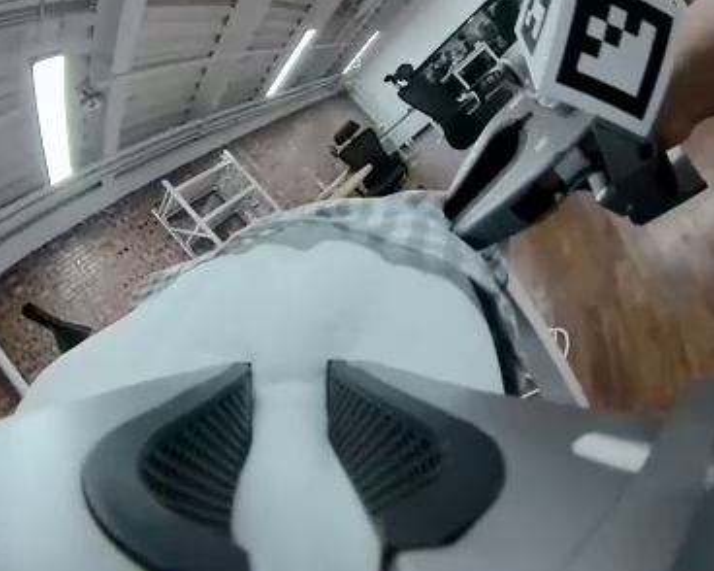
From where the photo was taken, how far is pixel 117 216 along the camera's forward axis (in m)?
2.361

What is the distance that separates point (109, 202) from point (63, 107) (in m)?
1.641

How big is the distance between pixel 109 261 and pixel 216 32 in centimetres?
273.5

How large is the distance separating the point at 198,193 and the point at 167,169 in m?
0.549

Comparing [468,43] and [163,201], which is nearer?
[163,201]

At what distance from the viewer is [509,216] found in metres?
0.184

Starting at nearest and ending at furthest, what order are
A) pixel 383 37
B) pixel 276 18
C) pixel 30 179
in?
1. pixel 30 179
2. pixel 276 18
3. pixel 383 37

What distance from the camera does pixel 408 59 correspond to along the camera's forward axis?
467.2 cm

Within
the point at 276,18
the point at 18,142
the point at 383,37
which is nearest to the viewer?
the point at 18,142

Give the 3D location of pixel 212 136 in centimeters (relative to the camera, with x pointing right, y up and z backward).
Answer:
(-199.0, 207.4, -342.4)

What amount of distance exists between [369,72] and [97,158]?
5078 millimetres

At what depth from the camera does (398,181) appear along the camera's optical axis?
3003 millimetres

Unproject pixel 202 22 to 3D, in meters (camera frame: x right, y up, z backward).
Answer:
(-1.383, 2.536, -1.845)

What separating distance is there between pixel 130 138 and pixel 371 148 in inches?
112.54

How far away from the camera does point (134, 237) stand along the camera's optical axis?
246.8 cm

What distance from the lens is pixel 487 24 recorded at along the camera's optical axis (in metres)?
4.358

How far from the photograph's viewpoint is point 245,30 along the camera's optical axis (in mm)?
2162

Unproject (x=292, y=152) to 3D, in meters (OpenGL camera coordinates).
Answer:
(-1.019, 2.194, -4.438)

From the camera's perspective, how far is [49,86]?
0.754 meters

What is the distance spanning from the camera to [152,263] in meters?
2.561

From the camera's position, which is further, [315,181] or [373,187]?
[315,181]

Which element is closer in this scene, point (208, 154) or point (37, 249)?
point (37, 249)

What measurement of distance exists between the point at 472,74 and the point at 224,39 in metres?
4.703
